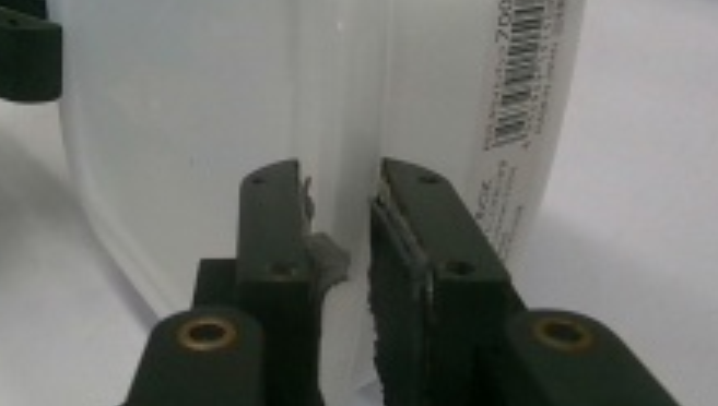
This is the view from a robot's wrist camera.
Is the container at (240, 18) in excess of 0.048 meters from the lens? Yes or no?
yes
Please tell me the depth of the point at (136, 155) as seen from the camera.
0.178 meters
